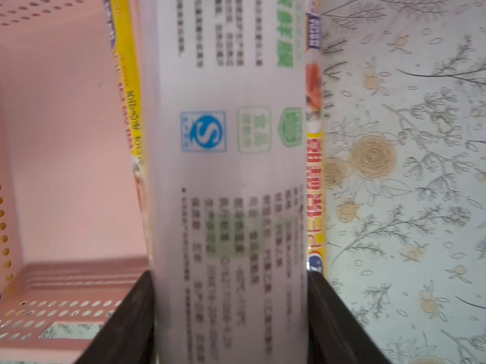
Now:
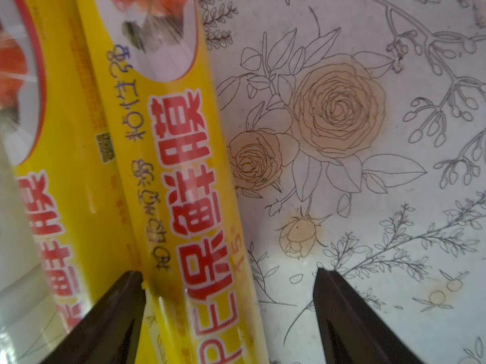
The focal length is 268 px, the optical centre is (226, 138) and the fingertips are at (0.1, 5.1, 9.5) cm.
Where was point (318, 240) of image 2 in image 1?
[356, 215]
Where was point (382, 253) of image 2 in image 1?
[386, 227]
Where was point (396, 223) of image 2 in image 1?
[395, 213]
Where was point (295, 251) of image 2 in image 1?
[344, 218]
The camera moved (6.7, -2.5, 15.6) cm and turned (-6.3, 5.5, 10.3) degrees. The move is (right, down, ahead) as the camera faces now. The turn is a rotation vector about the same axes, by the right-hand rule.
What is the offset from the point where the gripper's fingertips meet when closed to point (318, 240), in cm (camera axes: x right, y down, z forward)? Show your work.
Match in image 1: (356, 215)
Lens distortion: small
With the camera's turn undone = (356, 215) rotated by (6.3, -5.5, -10.3) degrees = (332, 161)
Shift in y = 161 - 240 = -79 px
Pixels from centre = 161 - 138 = 23 px
Depth = (focal length × move down - pixels from centre × move ahead) / shift = (268 × (-2.5) - 23 × 15.6) / (-79) = (-670 - 358.8) / (-79) = -1028.8 / (-79) = 13.0 cm
Right of the camera ≈ 4.5 cm
Down from the camera ≈ 4.6 cm
From the fingertips = (right, down, depth) - fingertips = (4.5, 4.6, 13.0) - (0.1, 5.1, 9.5) = (4.4, -0.5, 3.5) cm
Between the fingers? no
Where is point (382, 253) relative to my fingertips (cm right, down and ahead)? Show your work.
Match in image 1: (386, 227)
Lens distortion: small
With the camera's turn undone = (386, 227) rotated by (6.3, -5.5, -10.3) degrees = (359, 167)
Shift in y = 167 - 253 = -86 px
Pixels from centre = 167 - 138 = 29 px
Depth = (focal length × move down - pixels from centre × move ahead) / shift = (268 × (-2.5) - 29 × 15.6) / (-86) = (-670 - 452.4) / (-86) = -1122.4 / (-86) = 13.1 cm
Right of the camera ≈ 7.7 cm
Down from the camera ≈ 5.3 cm
From the fingertips = (right, down, depth) - fingertips = (7.7, 5.3, 13.1) - (0.1, 5.1, 9.5) = (7.6, 0.2, 3.6) cm
Between the fingers? no
